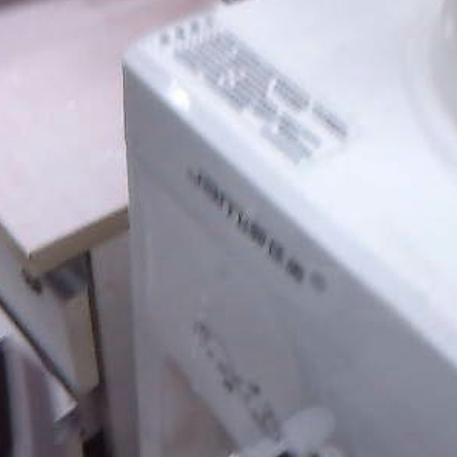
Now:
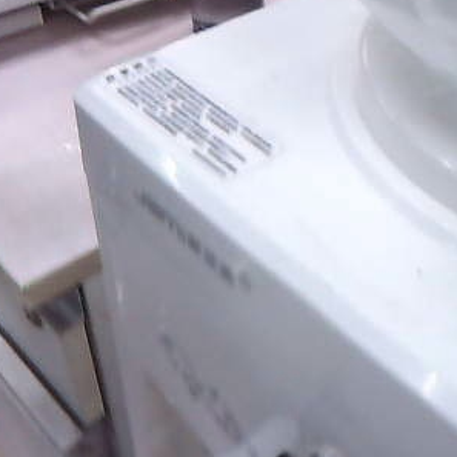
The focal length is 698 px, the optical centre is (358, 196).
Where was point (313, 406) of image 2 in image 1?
[383, 420]
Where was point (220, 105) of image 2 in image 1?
[290, 77]
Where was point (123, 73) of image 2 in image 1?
[179, 33]
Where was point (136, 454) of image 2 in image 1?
[141, 433]
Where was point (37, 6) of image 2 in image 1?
out of view
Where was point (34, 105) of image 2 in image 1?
[40, 54]
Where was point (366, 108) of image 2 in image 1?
[450, 93]
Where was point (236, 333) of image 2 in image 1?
[296, 331]
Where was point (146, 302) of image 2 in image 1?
[184, 285]
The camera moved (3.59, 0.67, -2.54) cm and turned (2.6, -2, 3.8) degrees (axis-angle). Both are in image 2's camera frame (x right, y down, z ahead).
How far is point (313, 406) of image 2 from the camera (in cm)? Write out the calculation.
Same point in image 1: (383, 420)
Lens distortion: small
With the camera's turn undone = (383, 420) rotated by (-2.6, 2, -3.8) degrees = (424, 453)
Shift in x = 424 - 313 = 111 px
Pixels from centre = 424 - 358 = 66 px
Depth = (focal length * move right - pixels from centre * move ahead) / shift = (698 * 3.59 - 66 * (-2.54)) / 111 = (2505.82 - (-167.64)) / 111 = 2673.46 / 111 = 24.1 cm
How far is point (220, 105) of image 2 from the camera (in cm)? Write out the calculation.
Same point in image 1: (290, 77)
Lens distortion: small
With the camera's turn undone = (290, 77) rotated by (-2.6, 2, -3.8) degrees = (308, 114)
Shift in x = 308 - 220 = 88 px
Pixels from centre = 308 - 358 = -50 px
Depth = (focal length * move right - pixels from centre * move ahead) / shift = (698 * 3.59 - (-50) * (-2.54)) / 88 = (2505.82 - 127) / 88 = 2378.82 / 88 = 27.0 cm
